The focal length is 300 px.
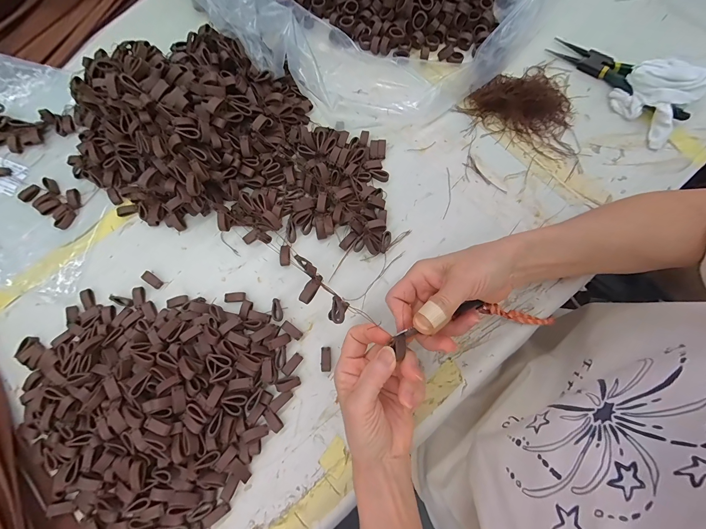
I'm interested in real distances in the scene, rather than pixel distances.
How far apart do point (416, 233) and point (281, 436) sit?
0.813 ft

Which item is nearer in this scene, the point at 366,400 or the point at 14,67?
the point at 366,400

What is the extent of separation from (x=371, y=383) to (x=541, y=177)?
30.2 cm

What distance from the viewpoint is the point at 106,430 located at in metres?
0.28

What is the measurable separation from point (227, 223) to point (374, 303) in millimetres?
181

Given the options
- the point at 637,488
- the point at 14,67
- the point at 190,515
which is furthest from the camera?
the point at 14,67

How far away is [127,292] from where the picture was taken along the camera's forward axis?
0.34 meters

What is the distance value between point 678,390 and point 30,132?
2.251ft

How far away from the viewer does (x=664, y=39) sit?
390mm

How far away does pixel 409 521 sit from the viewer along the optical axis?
24.1 centimetres

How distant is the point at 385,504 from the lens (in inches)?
9.34

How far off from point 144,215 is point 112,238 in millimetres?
48

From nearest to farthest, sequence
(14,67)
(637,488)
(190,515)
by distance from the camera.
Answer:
(637,488) → (190,515) → (14,67)

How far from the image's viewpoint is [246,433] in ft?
0.92

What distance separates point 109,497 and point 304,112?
437mm

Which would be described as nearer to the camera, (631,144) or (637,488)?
(637,488)

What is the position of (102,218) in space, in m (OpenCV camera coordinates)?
(-0.297, -0.055, 0.359)

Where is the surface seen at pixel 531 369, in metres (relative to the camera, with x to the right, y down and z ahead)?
(0.200, 0.118, 0.339)

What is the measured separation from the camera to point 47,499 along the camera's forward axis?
0.28 m

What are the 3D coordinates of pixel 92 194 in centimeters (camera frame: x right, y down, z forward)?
(-31.8, -8.6, 37.0)

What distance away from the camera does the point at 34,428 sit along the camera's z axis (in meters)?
0.30

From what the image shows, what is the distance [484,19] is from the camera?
37.8 cm

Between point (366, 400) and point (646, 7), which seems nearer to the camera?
point (366, 400)
